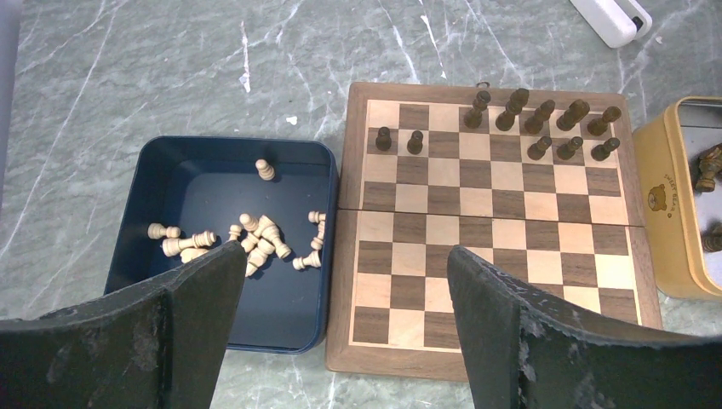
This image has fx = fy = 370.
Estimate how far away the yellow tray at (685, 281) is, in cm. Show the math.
Actual size ≈ 17.9 cm
Edges: (677, 102), (677, 296)
Apparent size = 296 − 102 = 194 px
Depth = focal length × actual size ÷ apparent size = 370 × 17.9 ÷ 194 = 34.1 cm
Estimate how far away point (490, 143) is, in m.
0.37
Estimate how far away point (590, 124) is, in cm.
36.6
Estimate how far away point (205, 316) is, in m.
0.11
